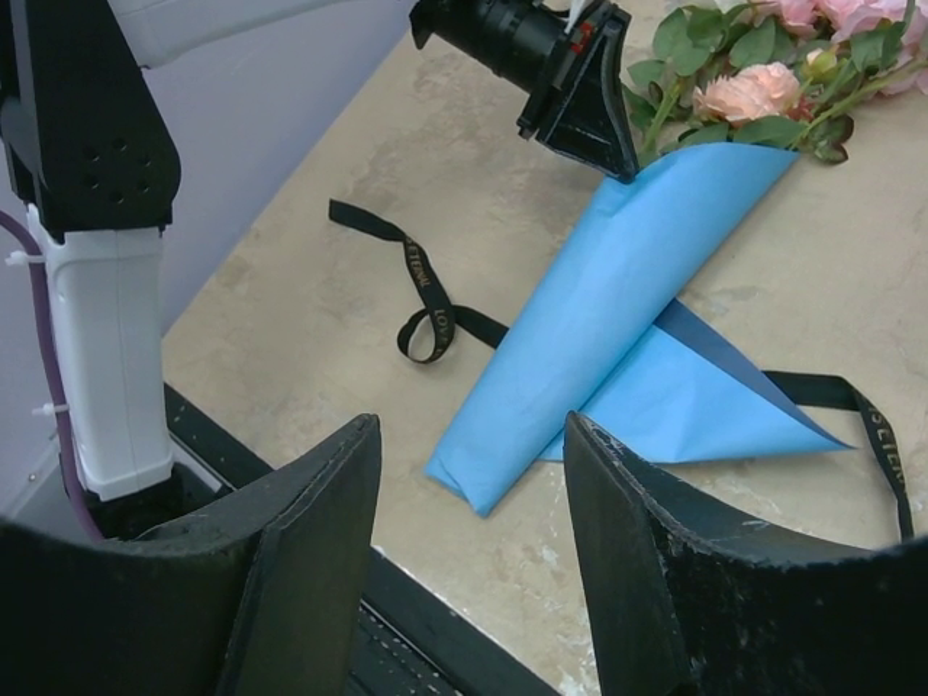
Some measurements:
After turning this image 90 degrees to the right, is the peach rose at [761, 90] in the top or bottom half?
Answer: Bottom.
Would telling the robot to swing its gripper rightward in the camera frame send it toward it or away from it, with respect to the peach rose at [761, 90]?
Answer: Toward it.
